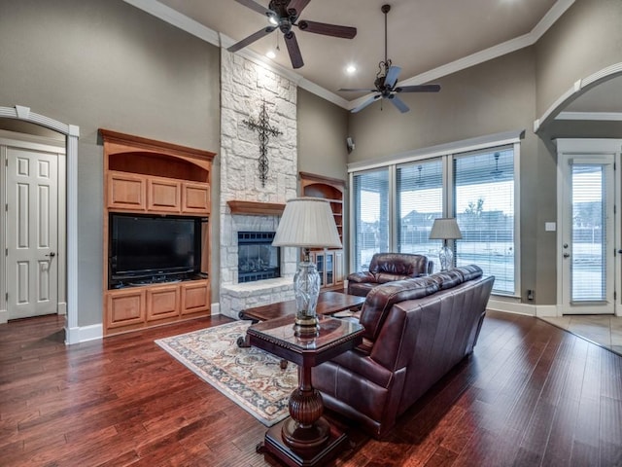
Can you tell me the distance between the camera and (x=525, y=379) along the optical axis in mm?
2713

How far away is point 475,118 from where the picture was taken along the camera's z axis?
17.9 feet

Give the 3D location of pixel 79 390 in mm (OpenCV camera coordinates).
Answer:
(-1872, 1268, 2529)

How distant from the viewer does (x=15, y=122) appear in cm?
451

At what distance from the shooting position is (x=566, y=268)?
4.78 meters

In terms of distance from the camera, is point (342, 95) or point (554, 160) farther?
point (342, 95)

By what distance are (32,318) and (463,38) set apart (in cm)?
792

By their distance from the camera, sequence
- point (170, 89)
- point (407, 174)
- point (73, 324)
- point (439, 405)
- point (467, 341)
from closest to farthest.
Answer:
1. point (439, 405)
2. point (467, 341)
3. point (73, 324)
4. point (170, 89)
5. point (407, 174)

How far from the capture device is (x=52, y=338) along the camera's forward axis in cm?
382

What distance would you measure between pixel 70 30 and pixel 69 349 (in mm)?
3571

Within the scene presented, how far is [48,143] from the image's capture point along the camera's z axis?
4891 mm

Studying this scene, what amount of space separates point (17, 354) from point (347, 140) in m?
6.68

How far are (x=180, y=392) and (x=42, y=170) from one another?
4512 mm

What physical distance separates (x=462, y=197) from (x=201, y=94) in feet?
15.5

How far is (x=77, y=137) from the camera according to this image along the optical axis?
3.60 metres

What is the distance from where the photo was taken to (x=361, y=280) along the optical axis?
5.49m

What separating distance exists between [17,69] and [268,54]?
138 inches

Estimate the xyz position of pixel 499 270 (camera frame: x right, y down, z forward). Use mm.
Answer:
(3130, 623, 5211)

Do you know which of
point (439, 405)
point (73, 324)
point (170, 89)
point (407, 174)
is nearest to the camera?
point (439, 405)

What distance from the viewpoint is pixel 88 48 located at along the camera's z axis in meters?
3.69

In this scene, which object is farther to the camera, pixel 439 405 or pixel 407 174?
pixel 407 174

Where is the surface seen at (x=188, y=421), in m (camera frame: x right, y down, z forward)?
(-0.83, 1.27, 2.12)

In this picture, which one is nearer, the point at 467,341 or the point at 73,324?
the point at 467,341
